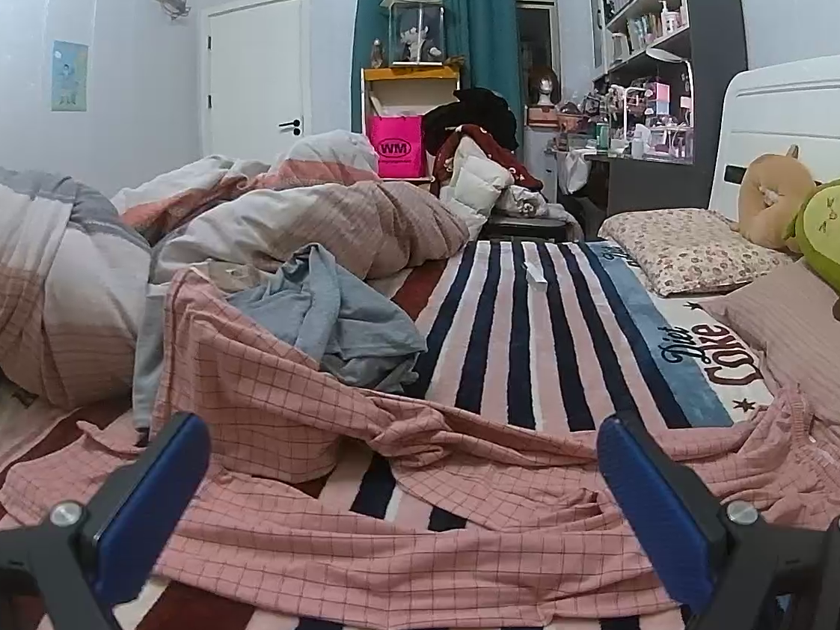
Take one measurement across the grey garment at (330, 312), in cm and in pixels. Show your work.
True span ≈ 21.9 cm
Opposite edges: (274, 273), (414, 372)
Span in pixels = √((414 - 274)² + (372 - 273)²) = 171 px
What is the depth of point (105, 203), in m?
0.57
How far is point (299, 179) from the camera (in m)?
0.88
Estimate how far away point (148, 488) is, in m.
0.08
